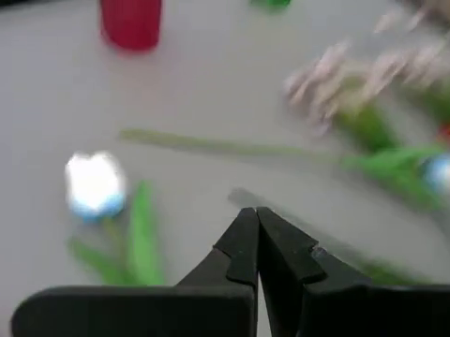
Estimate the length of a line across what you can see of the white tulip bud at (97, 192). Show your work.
True size: about 4.7 cm
Edge pixels: (94, 152), (99, 219)
Size in pixels = sqrt((99 - 94)^2 + (219 - 152)^2) = 67 px
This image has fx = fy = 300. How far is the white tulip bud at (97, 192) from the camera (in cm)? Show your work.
Distance from the camera = focal length * true size / size in pixels = 300 * 4.7 / 67 = 21.0 cm
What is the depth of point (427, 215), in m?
0.295
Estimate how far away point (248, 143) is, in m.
0.284
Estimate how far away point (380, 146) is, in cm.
30.4
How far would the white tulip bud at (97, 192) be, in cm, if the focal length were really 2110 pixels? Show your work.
Distance from the camera = focal length * true size / size in pixels = 2110 * 4.7 / 67 = 148.0 cm
